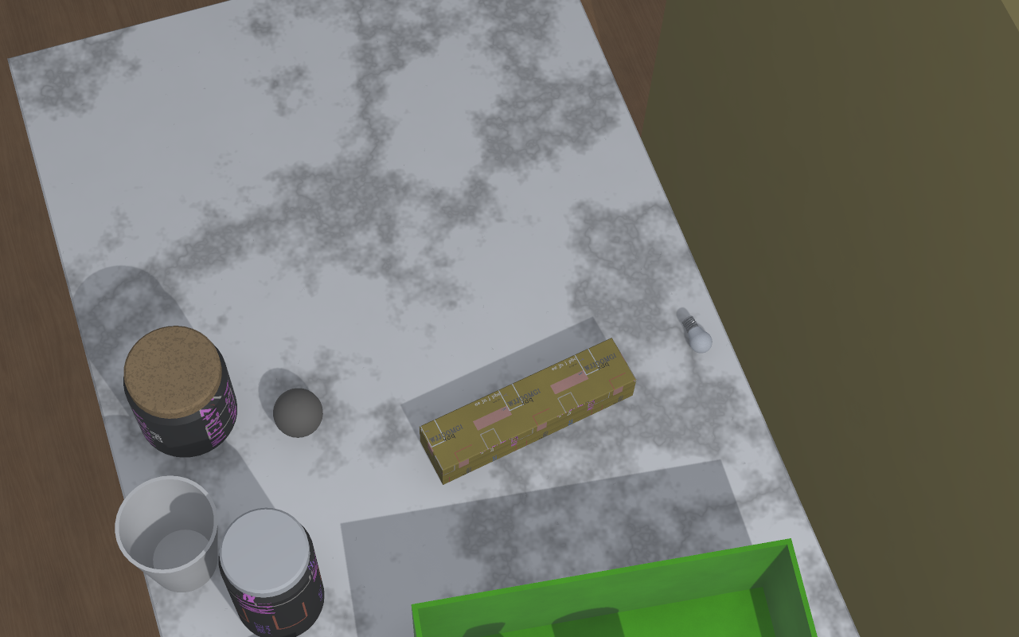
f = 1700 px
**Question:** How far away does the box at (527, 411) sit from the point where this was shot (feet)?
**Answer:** 4.8 ft

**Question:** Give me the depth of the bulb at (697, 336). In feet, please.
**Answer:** 4.9 ft

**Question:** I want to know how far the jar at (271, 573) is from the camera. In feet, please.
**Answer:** 4.2 ft

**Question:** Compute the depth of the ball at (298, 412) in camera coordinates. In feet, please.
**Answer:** 4.7 ft

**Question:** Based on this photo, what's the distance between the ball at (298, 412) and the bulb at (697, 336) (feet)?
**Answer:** 1.2 ft

